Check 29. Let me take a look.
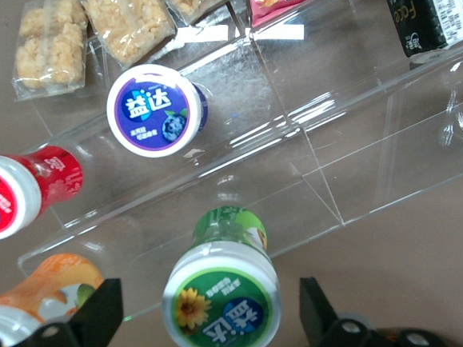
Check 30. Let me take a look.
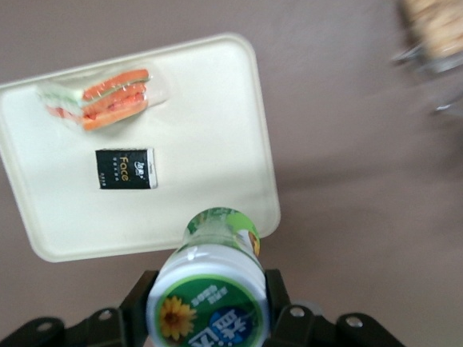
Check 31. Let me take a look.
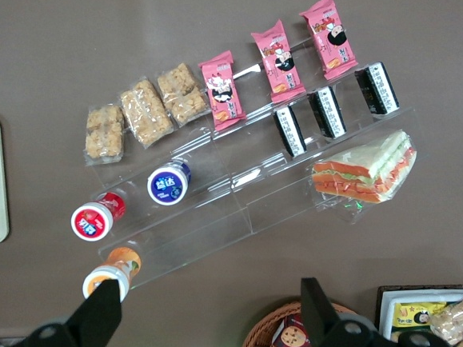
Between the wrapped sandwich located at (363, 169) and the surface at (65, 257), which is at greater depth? The farther one is the surface at (65, 257).
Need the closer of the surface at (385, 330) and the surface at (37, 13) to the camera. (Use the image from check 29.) It looks like the surface at (37, 13) is nearer.
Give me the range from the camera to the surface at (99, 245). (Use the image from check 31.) Roughly 63 cm from the viewpoint.
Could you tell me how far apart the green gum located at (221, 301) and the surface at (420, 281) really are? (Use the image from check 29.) I'd say 35 cm.
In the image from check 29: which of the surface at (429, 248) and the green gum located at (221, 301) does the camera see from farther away The surface at (429, 248).
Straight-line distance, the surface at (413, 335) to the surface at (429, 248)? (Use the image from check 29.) Straight line: 34 cm.
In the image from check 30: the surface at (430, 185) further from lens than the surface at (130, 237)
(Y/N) N
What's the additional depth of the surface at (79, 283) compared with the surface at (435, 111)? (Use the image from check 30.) Estimated 11 cm.
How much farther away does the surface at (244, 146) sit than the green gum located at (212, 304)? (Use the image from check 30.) About 28 cm further away.
